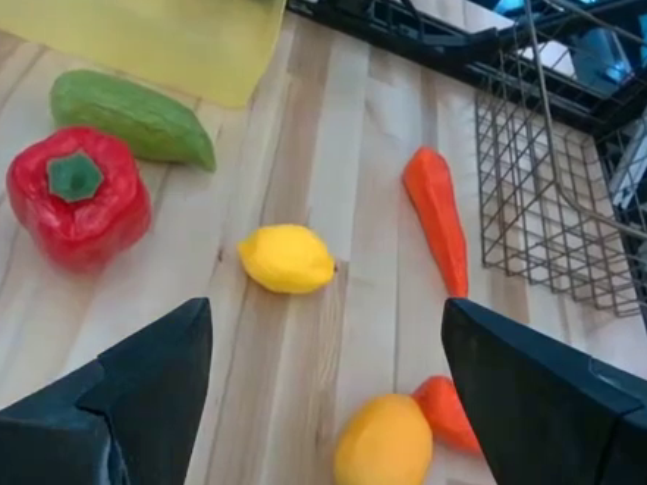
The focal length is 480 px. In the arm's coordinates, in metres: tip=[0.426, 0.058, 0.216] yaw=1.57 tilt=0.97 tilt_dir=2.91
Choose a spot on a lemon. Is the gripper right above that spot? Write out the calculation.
Lemon: pixel (288, 262)
Where the gripper would land: (187, 464)
Offset right in the image ≈ 0.048 m
Offset up in the image ≈ 0.122 m
Image right, in the arm's axes = (cos(yaw), sin(yaw)) = (cos(1.57), sin(1.57)) = (0.001, 1.000)
Image up, in the arm's axes = (-sin(yaw), cos(yaw)) = (-1.000, 0.001)
Move = offset right × image right + offset up × image up = 0.048 × (0.001, 1.000) + 0.122 × (-1.000, 0.001) = (-0.122, 0.048) m
New position = tip + move = (0.426, 0.058) + (-0.122, 0.048) = (0.304, 0.106) m
Distance to move = √((-0.122)² + 0.048²) = 0.131 m
Lined up (within 0.02 m)? 0.131 ≥ 0.02, so no
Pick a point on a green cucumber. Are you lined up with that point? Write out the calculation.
Green cucumber: pixel (96, 100)
Where the gripper would land: (187, 464)
Offset right in the image ≈ -0.098 m
Offset up in the image ≈ 0.224 m
Image right, in the arm's axes = (cos(yaw), sin(yaw)) = (cos(1.57), sin(1.57)) = (0.001, 1.000)
Image up, in the arm's axes = (-sin(yaw), cos(yaw)) = (-1.000, 0.001)
Move = offset right × image right + offset up × image up = -0.098 × (0.001, 1.000) + 0.224 × (-1.000, 0.001) = (-0.224, -0.098) m
New position = tip + move = (0.426, 0.058) + (-0.224, -0.098) = (0.202, -0.040) m
Distance to move = √((-0.224)² + (-0.098)²) = 0.244 m
Lined up (within 0.02 m)? 0.244 ≥ 0.02, so no
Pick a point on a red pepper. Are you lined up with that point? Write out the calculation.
Red pepper: pixel (77, 190)
Where the gripper would land: (187, 464)
Offset right in the image ≈ -0.087 m
Offset up in the image ≈ 0.124 m
Image right, in the arm's axes = (cos(yaw), sin(yaw)) = (cos(1.57), sin(1.57)) = (0.001, 1.000)
Image up, in the arm's axes = (-sin(yaw), cos(yaw)) = (-1.000, 0.001)
Move = offset right × image right + offset up × image up = -0.087 × (0.001, 1.000) + 0.124 × (-1.000, 0.001) = (-0.124, -0.087) m
New position = tip + move = (0.426, 0.058) + (-0.124, -0.087) = (0.302, -0.029) m
Distance to move = √((-0.124)² + (-0.087)²) = 0.151 m
Lined up (within 0.02 m)? 0.151 ≥ 0.02, so no
